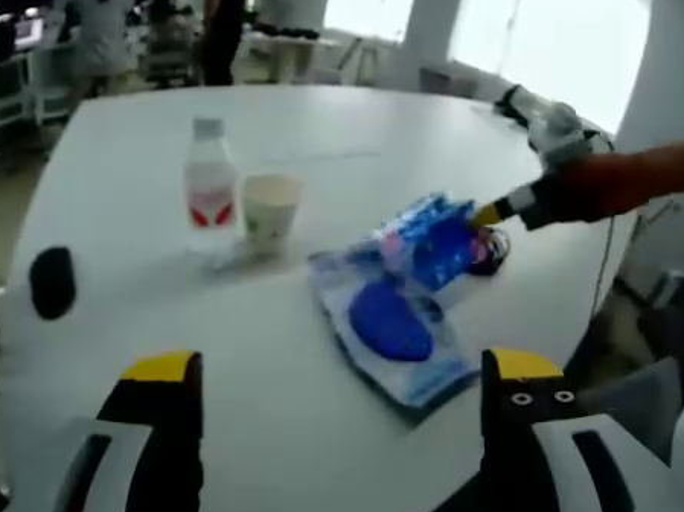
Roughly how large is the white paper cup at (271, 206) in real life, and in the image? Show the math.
Real size ≈ 9.5 cm
Endpoints: (271, 174), (271, 253)
Size in pixels = 253 - 174 = 79 px
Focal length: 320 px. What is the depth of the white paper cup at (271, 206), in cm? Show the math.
Depth = focal length × real size / size in pixels = 320 × 9.5 / 79 = 38.5 cm
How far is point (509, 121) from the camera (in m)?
1.504
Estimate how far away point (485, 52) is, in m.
2.465
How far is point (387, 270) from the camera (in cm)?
38.7
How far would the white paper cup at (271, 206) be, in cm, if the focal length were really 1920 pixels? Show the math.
Depth = focal length × real size / size in pixels = 1920 × 9.5 / 79 = 230.9 cm
